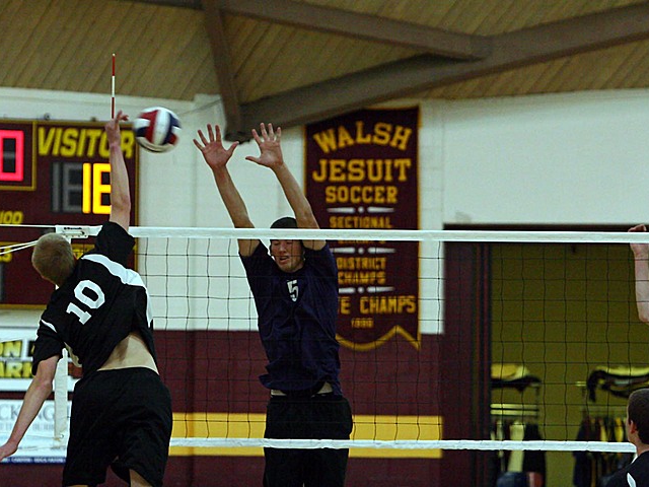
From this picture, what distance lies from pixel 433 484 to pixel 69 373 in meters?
4.34

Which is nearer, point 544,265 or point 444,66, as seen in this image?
point 444,66

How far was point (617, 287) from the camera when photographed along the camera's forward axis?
1111 inches

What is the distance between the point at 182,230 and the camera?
13.0 meters

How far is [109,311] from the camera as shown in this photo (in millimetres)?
10345

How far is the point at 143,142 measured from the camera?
13086 mm

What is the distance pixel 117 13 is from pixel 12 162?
207 centimetres

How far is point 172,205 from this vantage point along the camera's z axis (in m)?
23.1

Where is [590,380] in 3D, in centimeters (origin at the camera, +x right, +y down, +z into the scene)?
(365, 188, 2767)

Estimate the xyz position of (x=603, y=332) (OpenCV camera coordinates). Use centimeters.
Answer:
(390, 124, 2821)

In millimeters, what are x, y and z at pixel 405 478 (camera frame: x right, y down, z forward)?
(916, 2668, 22928)

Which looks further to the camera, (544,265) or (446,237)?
(544,265)

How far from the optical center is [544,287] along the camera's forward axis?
92.0 ft

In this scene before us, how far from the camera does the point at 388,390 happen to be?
23037 millimetres

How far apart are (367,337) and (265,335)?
10.6m

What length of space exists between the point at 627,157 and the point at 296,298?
1124 cm

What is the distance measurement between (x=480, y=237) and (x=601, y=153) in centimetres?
986

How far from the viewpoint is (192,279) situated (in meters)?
23.0

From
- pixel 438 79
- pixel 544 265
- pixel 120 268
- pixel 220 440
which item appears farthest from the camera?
pixel 544 265

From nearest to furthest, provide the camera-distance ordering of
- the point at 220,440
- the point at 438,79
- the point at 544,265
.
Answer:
the point at 220,440 < the point at 438,79 < the point at 544,265

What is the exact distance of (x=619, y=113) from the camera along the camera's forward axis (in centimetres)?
2277

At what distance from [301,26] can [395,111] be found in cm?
252

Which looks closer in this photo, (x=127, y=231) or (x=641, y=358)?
(x=127, y=231)
